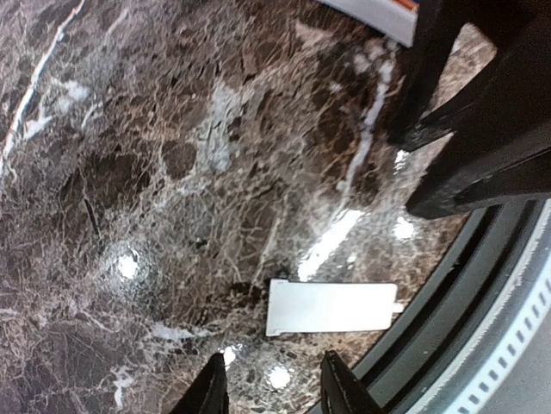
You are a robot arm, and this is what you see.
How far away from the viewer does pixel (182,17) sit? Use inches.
4.7 in

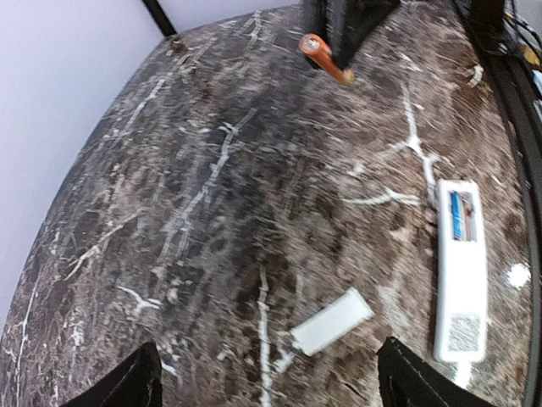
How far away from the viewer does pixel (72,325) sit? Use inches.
11.7 in

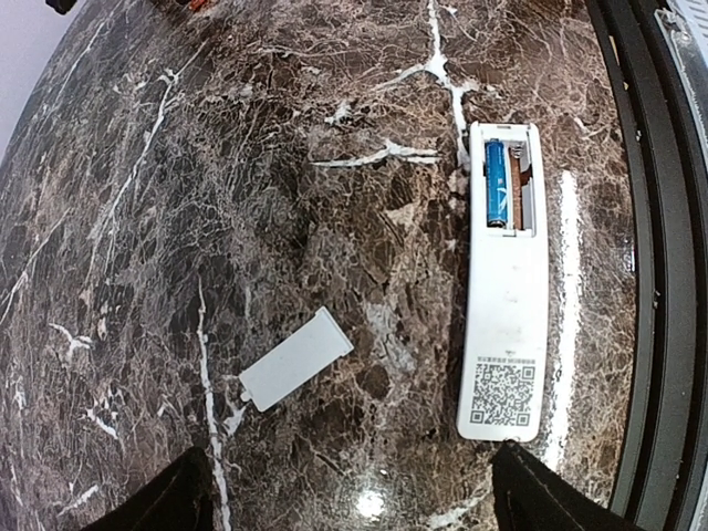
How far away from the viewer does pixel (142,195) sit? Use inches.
10.0 in

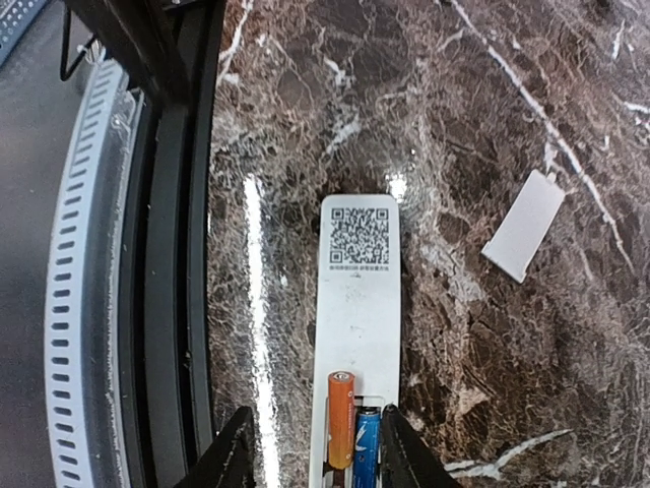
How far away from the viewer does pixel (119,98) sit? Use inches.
8.8 in

